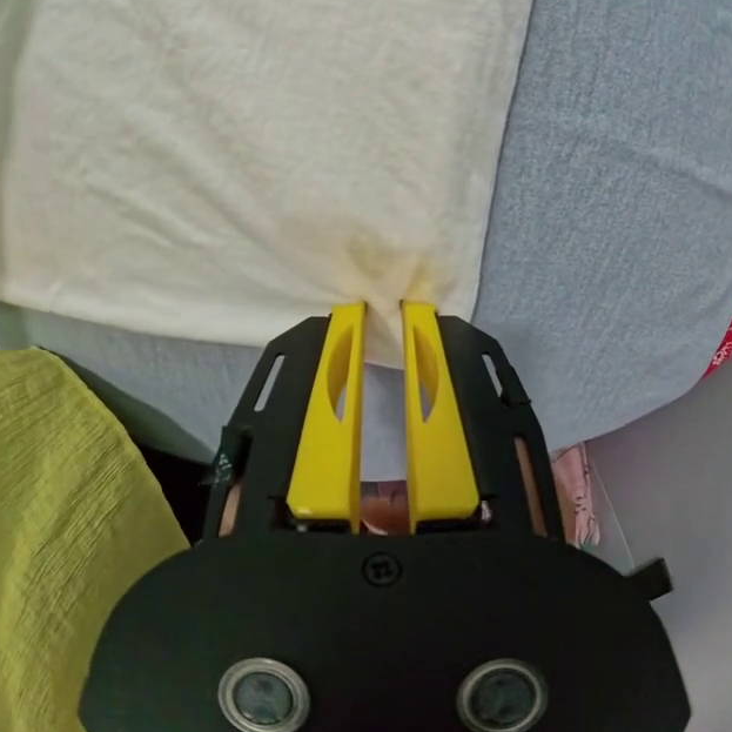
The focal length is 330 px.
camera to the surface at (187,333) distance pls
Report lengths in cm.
~24.4 centimeters
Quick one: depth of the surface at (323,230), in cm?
~18.8 centimeters
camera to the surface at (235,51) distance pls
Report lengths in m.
~0.119 meters
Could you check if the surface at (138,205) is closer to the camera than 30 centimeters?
Yes
